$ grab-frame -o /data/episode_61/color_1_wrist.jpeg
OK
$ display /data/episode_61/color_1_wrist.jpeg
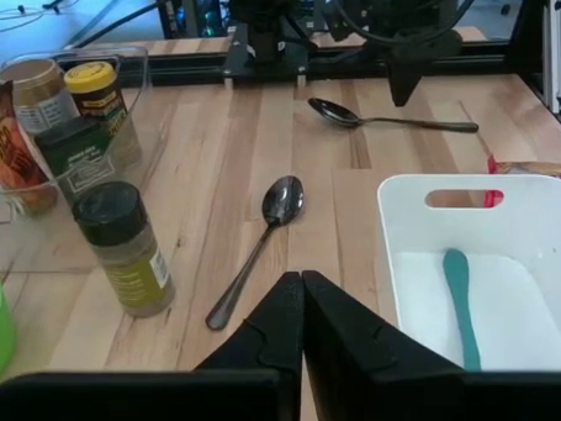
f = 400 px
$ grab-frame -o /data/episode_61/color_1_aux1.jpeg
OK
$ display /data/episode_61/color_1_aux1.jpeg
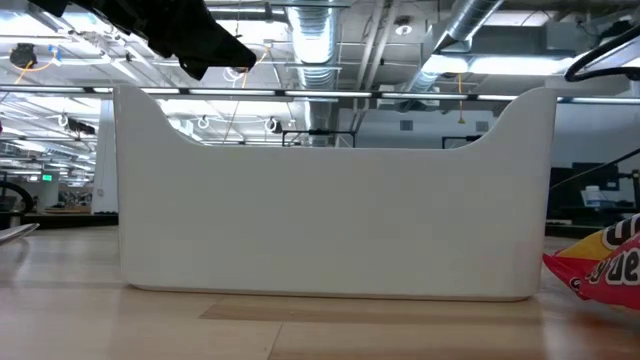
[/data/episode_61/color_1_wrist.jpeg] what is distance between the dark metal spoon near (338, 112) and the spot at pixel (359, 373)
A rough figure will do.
19in

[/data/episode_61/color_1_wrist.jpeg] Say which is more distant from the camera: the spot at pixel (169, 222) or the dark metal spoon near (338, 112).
the dark metal spoon near (338, 112)

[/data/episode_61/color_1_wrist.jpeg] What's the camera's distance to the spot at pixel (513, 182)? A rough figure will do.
12in

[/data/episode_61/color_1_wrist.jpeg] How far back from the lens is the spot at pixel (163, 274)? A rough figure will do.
12in

